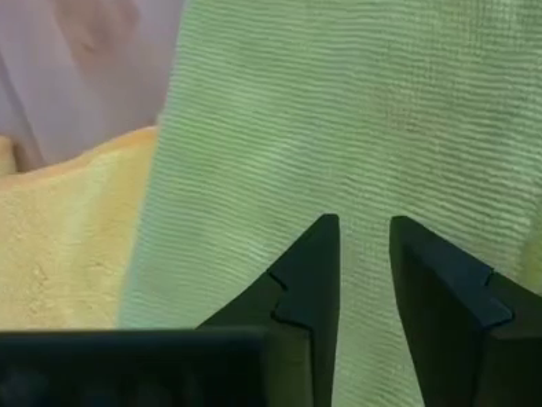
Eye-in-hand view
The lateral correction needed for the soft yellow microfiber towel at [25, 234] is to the left.
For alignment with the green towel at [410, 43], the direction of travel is right.
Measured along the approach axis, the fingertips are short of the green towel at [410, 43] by 37 mm.
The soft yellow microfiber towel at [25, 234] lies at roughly 200 mm from the camera.
